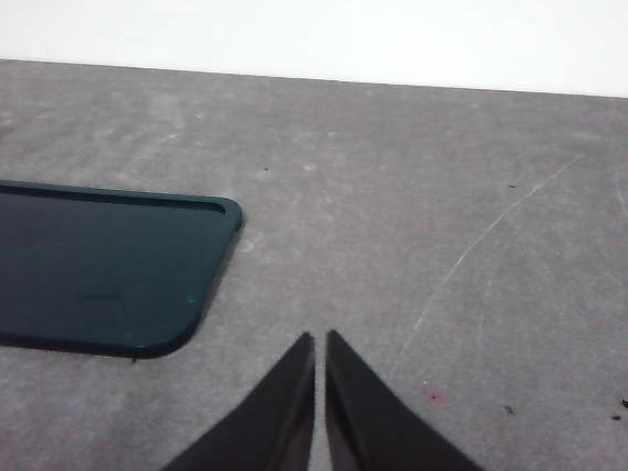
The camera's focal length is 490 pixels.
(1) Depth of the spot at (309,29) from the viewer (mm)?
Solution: 653
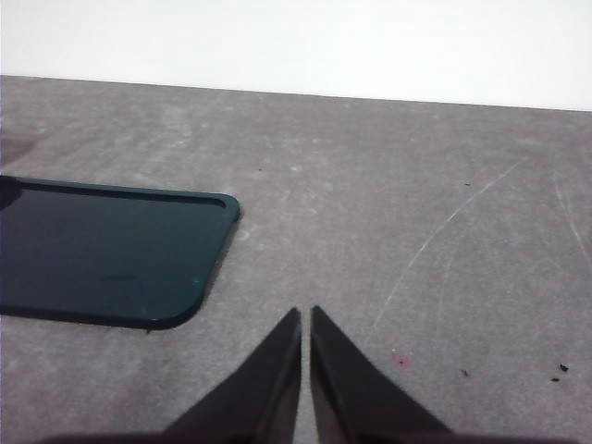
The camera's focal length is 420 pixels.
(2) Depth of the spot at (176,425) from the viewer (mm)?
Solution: 69
